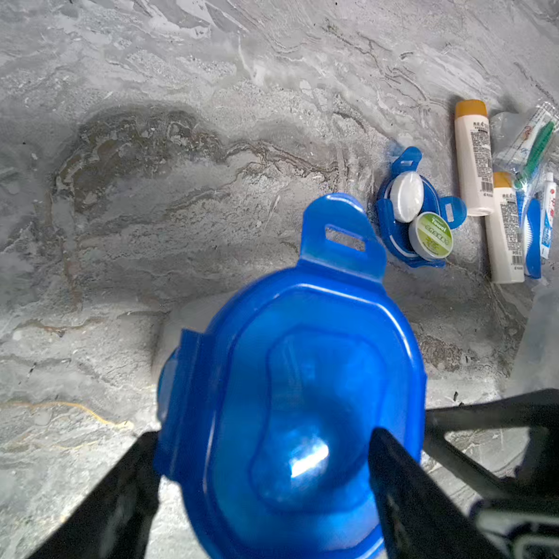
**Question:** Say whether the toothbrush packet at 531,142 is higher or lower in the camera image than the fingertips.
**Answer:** higher

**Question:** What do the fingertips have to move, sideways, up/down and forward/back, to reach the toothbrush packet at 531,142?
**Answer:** right 30.3 cm / up 4.5 cm / forward 32.0 cm

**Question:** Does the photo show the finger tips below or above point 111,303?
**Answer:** below

